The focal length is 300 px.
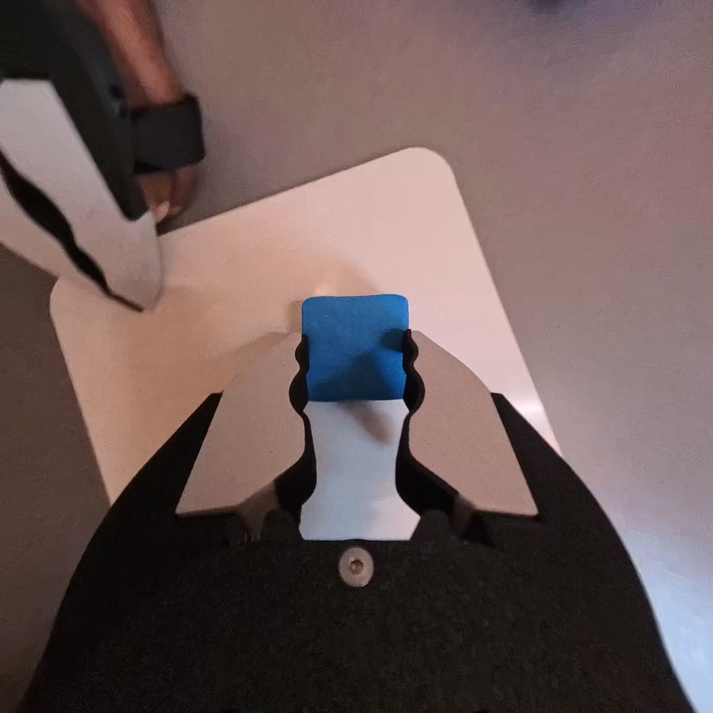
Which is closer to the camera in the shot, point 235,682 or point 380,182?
point 235,682

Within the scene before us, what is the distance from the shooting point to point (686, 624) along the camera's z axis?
151mm

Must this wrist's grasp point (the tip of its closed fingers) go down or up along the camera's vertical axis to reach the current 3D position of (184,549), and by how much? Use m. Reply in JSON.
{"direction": "down", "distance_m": 0.044}

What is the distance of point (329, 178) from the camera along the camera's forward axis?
16.5 cm

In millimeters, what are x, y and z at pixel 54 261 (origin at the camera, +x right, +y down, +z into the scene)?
(-127, -40, 125)

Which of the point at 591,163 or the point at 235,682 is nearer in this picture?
the point at 235,682

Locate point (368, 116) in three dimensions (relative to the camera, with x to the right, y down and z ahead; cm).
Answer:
(0.7, -13.4, 16.7)

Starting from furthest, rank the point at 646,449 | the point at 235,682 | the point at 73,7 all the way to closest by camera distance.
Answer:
the point at 646,449, the point at 73,7, the point at 235,682

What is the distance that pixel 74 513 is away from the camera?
0.159m

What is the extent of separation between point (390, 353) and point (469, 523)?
3.24 inches

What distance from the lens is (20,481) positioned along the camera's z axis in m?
0.161

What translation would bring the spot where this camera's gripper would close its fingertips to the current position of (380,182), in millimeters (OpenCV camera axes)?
(14, -88, 21)

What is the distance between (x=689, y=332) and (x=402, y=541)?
0.204m

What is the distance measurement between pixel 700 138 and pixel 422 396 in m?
0.224

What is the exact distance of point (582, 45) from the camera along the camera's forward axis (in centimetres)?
16.7

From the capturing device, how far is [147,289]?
14.5 cm

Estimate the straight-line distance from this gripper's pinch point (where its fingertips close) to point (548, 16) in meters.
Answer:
0.214

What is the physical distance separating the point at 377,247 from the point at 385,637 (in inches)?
6.17

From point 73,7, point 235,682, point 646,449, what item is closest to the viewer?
point 235,682

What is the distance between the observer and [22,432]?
0.162m

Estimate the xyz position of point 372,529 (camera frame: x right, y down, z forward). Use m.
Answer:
(0.008, 0.090, 0.156)

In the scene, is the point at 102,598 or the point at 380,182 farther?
the point at 380,182

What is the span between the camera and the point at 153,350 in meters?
0.162

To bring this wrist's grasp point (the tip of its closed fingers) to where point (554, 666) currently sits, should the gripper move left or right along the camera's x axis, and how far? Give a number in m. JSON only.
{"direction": "right", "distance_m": 0.026}

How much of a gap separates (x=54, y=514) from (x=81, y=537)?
0.063ft

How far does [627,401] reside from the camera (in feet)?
0.515

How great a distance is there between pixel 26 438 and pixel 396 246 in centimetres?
22.6
